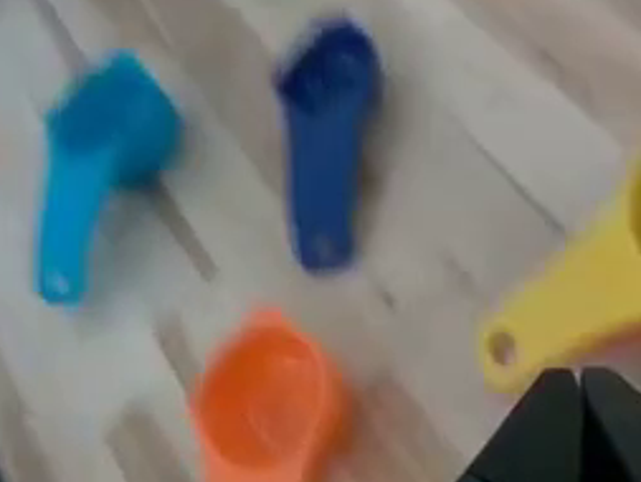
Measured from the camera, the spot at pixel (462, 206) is 14.6 in away.
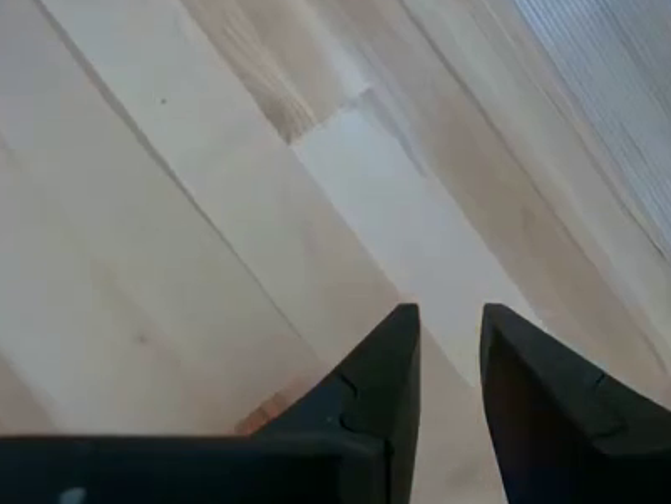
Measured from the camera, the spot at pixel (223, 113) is 9.0 in away.
